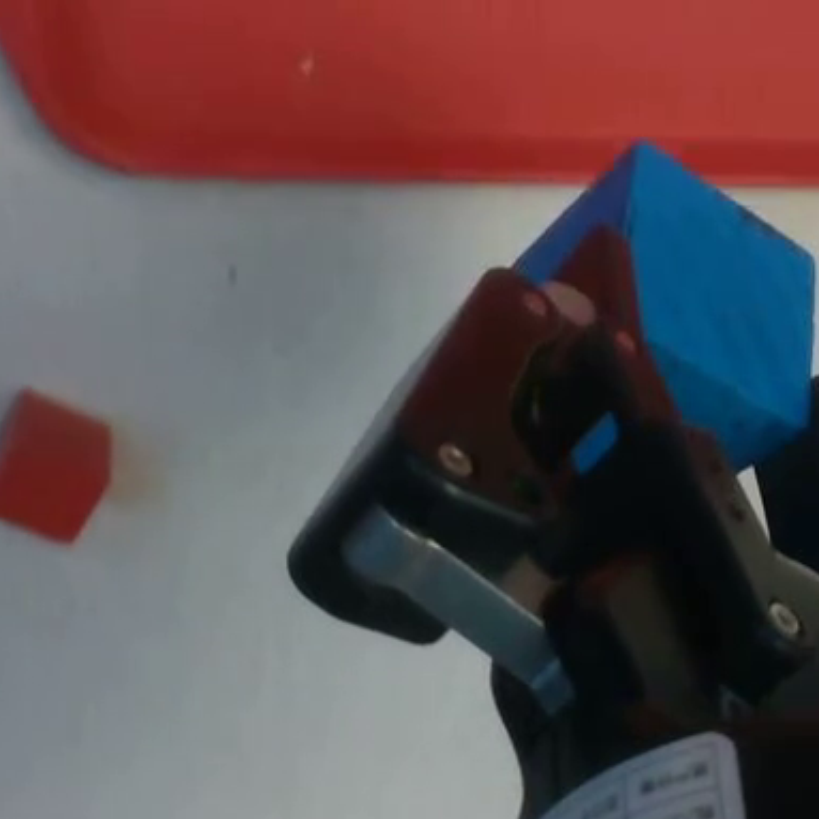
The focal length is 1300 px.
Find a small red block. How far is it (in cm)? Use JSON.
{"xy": [48, 480], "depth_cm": 38.2}
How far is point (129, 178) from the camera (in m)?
0.36
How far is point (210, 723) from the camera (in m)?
0.49
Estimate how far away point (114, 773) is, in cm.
49.0
